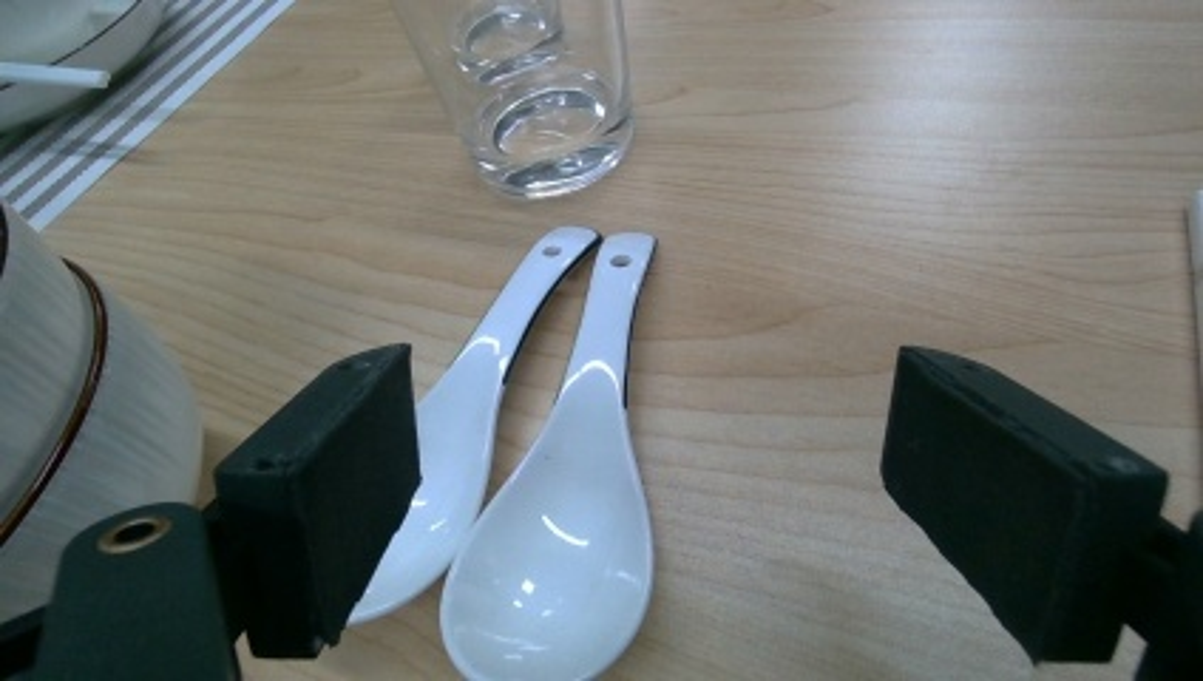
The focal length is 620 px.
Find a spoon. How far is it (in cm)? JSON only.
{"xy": [458, 407], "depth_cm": 16.4}
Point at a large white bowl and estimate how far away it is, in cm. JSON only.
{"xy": [38, 35], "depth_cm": 32.5}
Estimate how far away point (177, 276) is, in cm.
23.9
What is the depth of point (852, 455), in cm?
14.9
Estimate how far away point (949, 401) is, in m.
0.081
